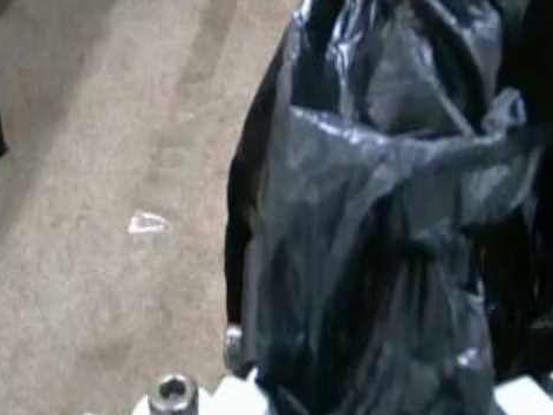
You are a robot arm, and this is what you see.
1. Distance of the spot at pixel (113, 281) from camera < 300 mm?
no
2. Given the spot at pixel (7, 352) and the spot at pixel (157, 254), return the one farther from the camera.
the spot at pixel (157, 254)
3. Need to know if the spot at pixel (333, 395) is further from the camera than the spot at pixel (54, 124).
no
